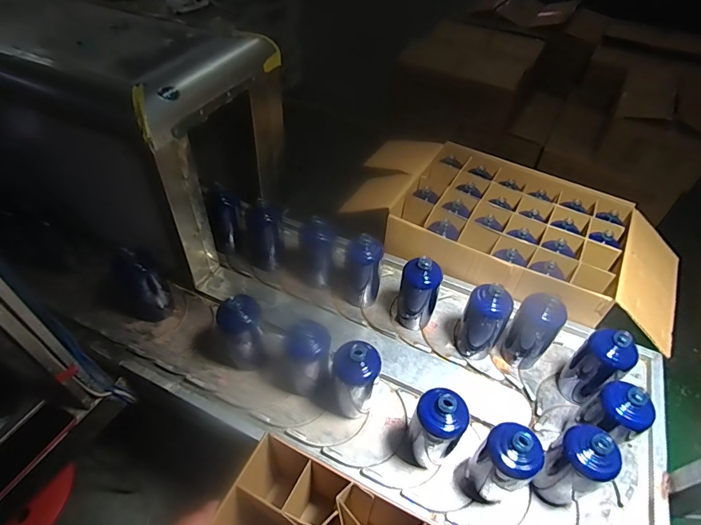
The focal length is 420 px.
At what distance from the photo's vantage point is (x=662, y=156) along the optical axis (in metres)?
1.580

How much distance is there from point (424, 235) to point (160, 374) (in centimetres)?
66.6

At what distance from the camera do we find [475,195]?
1131mm

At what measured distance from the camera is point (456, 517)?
27.36 inches

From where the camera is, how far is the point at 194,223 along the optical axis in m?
0.887

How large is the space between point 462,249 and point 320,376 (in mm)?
466

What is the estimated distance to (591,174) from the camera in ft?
5.694

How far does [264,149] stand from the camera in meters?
1.067

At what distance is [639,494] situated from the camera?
72.8 centimetres

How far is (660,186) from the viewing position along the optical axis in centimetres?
163.8

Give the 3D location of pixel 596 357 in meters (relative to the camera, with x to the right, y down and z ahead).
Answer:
(0.448, 0.173, 0.763)

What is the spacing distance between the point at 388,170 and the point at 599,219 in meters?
0.560

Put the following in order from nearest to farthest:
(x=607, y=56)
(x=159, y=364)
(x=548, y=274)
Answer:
(x=159, y=364)
(x=548, y=274)
(x=607, y=56)

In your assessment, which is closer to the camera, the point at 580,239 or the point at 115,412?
the point at 115,412

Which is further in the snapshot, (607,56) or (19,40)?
(607,56)

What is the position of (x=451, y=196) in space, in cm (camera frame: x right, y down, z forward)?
(27.0, -17.7, 112.0)

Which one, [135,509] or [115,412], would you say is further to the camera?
[135,509]

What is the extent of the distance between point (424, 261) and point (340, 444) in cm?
37.8

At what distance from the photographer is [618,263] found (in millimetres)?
991

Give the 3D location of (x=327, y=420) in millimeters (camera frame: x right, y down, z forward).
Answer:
(-44, 297, 788)

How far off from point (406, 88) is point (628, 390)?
5.102 feet

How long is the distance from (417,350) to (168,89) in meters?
0.695

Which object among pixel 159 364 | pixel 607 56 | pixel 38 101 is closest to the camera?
pixel 159 364
